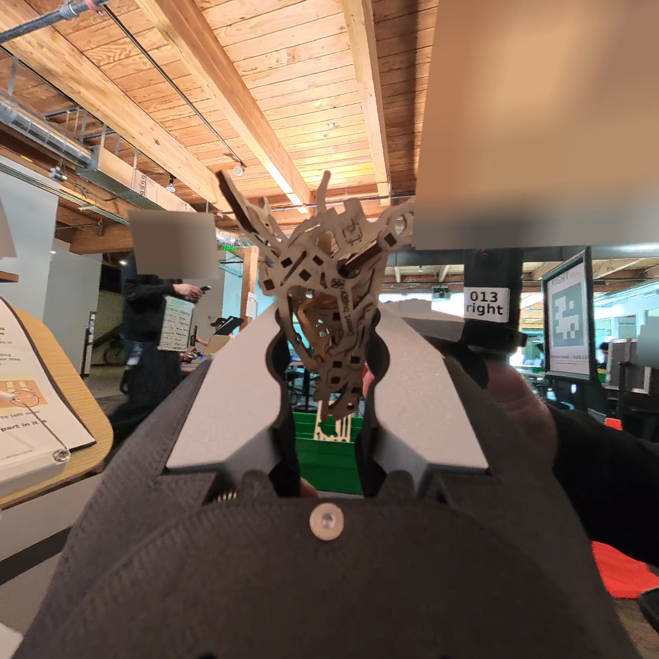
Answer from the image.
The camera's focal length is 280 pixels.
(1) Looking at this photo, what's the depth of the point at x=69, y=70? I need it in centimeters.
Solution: 235.9 centimeters
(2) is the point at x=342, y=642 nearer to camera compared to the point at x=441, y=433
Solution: Yes
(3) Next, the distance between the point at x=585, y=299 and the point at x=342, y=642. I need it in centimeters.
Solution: 85.2 centimeters
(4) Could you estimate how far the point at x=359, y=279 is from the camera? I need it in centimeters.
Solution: 11.3 centimeters
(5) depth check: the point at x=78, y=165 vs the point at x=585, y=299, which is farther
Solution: The point at x=78, y=165
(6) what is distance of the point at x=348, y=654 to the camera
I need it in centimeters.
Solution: 3.6 centimeters
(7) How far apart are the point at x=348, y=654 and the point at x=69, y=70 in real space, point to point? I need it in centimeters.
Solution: 392.4 centimeters
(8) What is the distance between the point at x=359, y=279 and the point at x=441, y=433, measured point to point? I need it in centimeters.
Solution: 6.6 centimeters
